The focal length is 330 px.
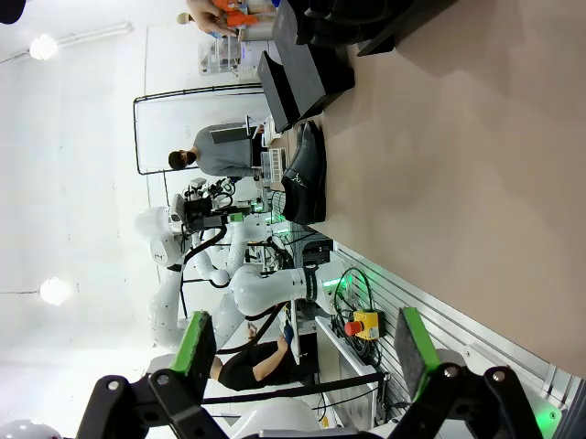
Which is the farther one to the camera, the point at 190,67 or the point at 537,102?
the point at 190,67

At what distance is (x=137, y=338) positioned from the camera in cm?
433.3

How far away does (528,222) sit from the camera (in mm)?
239

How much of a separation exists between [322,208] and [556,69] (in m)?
0.70

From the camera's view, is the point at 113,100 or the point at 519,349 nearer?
the point at 519,349

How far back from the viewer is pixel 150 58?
14.374ft

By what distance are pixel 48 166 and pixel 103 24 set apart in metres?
2.46

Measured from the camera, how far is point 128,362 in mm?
4063

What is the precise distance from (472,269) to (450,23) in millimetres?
277

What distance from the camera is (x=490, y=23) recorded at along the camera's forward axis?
0.23 m

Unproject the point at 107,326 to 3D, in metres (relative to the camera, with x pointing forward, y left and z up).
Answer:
(4.281, 2.800, -1.513)

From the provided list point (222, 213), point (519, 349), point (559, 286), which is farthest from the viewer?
point (222, 213)

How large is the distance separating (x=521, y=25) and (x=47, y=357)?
18.777 feet

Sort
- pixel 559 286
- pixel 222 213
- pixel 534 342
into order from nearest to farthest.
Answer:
1. pixel 559 286
2. pixel 534 342
3. pixel 222 213

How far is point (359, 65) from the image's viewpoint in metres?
0.56

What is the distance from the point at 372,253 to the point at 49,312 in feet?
17.50

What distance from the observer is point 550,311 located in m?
0.21

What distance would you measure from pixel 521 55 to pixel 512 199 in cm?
13.2

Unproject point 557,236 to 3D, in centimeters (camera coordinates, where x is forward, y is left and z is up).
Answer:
(20.7, -21.2, -0.8)

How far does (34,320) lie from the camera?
3.92 meters

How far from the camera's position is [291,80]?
0.73 m

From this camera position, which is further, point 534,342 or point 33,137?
point 33,137

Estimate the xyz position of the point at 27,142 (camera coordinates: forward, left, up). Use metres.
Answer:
(3.802, 4.091, 1.294)
